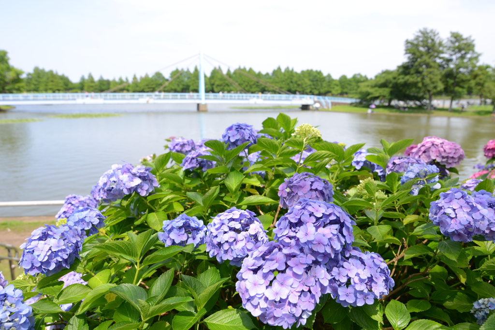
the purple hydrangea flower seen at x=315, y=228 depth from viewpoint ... 754 millimetres
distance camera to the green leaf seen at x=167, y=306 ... 754 millimetres
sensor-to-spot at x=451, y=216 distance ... 770 millimetres
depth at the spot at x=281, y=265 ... 751 millimetres
